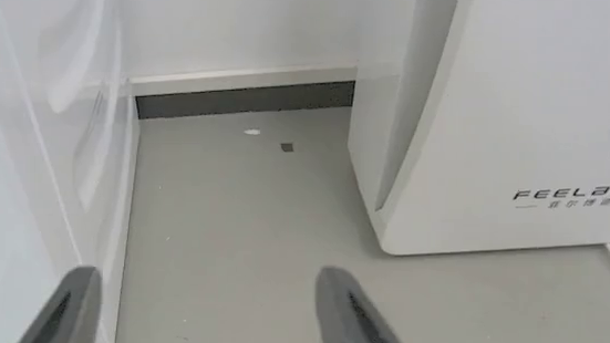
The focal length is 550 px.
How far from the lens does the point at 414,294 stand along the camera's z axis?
0.616 m

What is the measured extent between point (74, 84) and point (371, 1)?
0.331 metres

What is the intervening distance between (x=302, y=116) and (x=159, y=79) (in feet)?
0.754

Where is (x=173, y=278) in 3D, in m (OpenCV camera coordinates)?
(-0.150, 0.122, 0.607)

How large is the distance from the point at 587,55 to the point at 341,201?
1.063ft

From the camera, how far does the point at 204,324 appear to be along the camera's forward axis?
1.832 feet

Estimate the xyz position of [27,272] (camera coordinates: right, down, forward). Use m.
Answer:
(-0.184, 0.066, 0.334)

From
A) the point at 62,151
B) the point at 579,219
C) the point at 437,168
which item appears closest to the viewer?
the point at 62,151

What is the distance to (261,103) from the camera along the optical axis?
895 mm

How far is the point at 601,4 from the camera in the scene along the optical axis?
460mm

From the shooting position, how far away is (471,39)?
0.465 meters

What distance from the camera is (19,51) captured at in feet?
1.029

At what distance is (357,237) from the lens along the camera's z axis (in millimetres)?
682

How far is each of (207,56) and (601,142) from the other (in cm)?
51.9

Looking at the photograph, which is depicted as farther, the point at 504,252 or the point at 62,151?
the point at 504,252

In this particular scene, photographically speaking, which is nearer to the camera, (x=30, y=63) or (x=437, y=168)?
(x=30, y=63)

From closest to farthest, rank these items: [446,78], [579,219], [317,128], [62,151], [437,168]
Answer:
[62,151]
[446,78]
[437,168]
[579,219]
[317,128]

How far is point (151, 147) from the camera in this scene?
2.671ft

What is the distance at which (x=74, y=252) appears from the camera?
38.8 cm

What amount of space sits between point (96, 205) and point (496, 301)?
43.0 centimetres

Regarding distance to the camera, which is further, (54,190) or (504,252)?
(504,252)

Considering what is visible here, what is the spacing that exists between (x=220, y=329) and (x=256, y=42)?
449mm

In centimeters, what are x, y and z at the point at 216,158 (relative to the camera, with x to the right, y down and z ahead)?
(-12.9, -1.9, 80.0)
